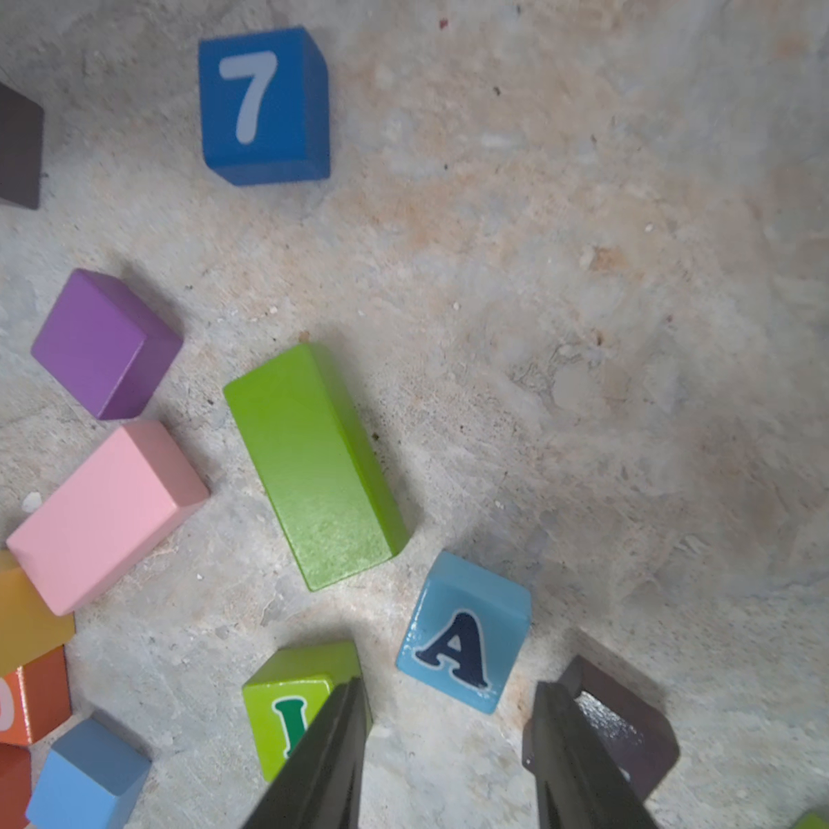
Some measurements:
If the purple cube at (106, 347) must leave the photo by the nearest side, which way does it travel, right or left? left
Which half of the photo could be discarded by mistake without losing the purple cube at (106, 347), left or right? right
